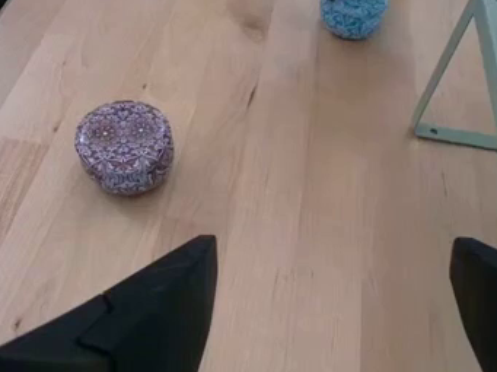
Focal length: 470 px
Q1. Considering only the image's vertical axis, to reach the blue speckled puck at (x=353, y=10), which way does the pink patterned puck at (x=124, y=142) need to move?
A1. Up.

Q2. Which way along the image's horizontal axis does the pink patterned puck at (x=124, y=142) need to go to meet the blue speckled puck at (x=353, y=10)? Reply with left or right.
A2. Right.

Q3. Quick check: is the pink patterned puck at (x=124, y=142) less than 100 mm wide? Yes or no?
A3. Yes.

